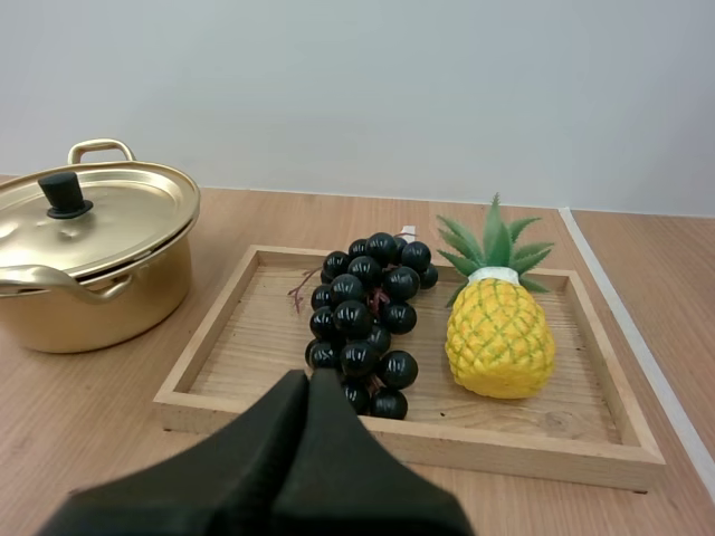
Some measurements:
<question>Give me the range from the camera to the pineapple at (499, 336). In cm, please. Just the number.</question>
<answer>22.4</answer>
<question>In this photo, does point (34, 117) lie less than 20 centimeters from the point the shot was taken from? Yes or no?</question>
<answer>no</answer>
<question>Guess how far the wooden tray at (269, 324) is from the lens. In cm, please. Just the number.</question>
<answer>30.8</answer>
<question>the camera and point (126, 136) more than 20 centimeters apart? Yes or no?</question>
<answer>yes</answer>
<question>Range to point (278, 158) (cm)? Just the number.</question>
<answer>47.4</answer>
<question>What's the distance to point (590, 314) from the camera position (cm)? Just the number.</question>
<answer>29.3</answer>
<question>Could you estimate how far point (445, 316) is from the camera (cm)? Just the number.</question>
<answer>31.6</answer>
